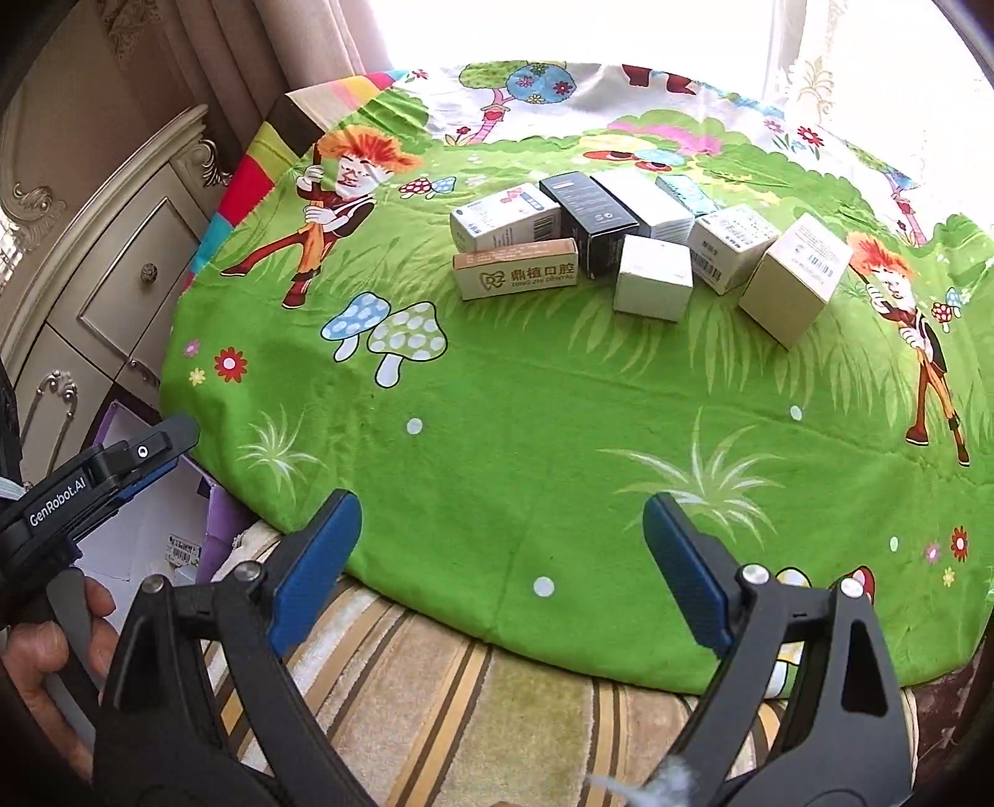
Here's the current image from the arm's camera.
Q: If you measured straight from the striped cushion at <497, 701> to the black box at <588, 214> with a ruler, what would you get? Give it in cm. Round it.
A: 28 cm
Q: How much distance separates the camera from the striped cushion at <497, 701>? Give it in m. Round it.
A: 0.12 m
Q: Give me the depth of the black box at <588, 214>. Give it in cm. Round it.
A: 23 cm
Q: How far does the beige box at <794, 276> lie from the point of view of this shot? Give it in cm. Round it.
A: 17 cm
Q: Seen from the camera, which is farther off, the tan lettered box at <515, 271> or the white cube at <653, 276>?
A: the tan lettered box
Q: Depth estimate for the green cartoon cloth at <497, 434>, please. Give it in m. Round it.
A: 0.20 m
